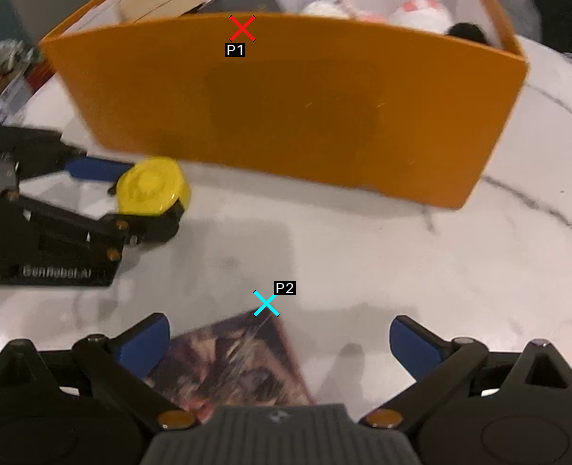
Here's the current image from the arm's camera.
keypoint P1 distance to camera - 14.7 cm
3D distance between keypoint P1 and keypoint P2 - 14.4 cm
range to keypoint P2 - 19.0 cm
